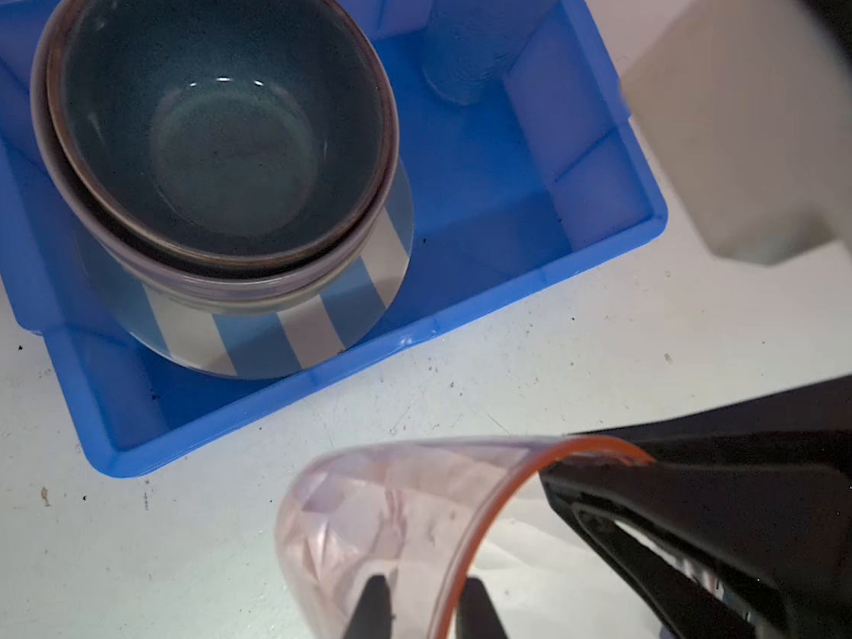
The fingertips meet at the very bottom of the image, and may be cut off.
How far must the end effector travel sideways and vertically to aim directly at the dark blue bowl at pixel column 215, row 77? Left: 108 millimetres, up: 73 millimetres
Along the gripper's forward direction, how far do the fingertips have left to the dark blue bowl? Around 238 millimetres
